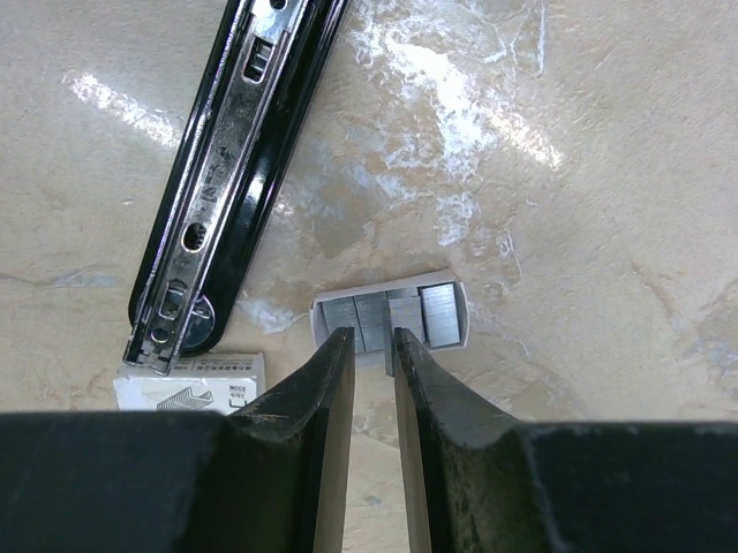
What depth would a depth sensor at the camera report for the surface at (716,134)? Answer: Roughly 16.6 centimetres
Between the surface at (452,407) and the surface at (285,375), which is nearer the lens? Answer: The surface at (452,407)
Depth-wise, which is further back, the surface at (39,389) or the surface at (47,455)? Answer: The surface at (39,389)
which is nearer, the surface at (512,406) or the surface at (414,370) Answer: The surface at (414,370)
